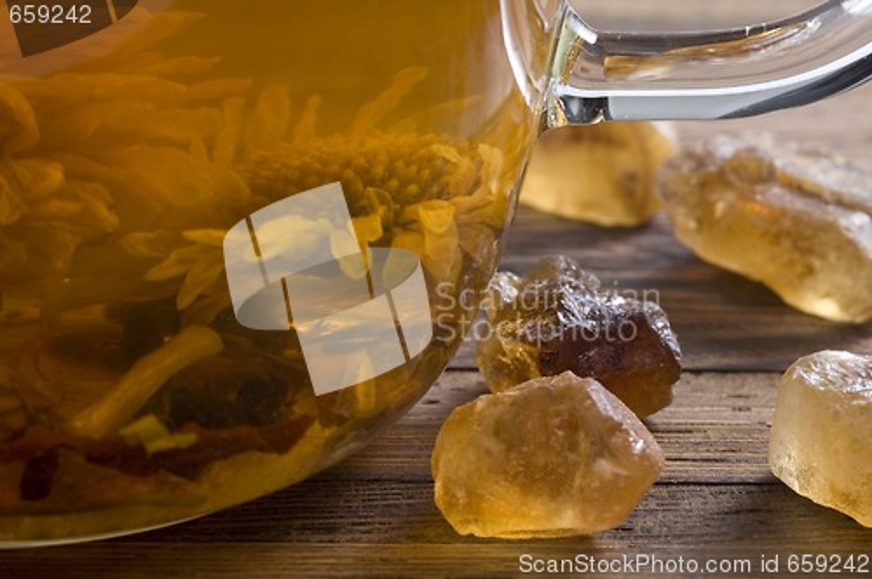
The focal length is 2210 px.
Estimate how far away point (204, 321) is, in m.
0.215
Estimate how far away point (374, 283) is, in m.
0.222
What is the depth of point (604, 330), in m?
0.251
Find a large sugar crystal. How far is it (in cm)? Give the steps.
Pixel: (543, 461)
Opposite edges: (433, 473), (658, 447)
Span in the image = √((658 − 433)² + (473 − 447)²) = 226 px
True span ≈ 2.3 cm
Distance = focal length × true span / span in the image = 2210 × 2.3 / 226 = 22.5 cm
